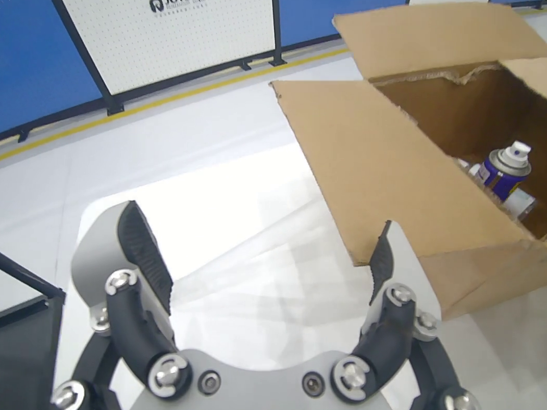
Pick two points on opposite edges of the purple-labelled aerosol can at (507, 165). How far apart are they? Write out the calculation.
True span ≈ 4.6 cm
Opposite edges: (491, 151), (522, 179)
Span in the image = √((522 - 491)² + (179 - 151)²) = 42 px
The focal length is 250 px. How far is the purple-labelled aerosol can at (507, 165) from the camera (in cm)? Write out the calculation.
Distance = focal length × true span / span in the image = 250 × 4.6 / 42 = 27.4 cm
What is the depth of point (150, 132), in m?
1.751
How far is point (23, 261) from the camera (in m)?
1.104
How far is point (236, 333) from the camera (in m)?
0.279
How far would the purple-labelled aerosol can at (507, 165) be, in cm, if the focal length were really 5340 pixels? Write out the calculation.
Distance = focal length × true span / span in the image = 5340 × 4.6 / 42 = 584.9 cm
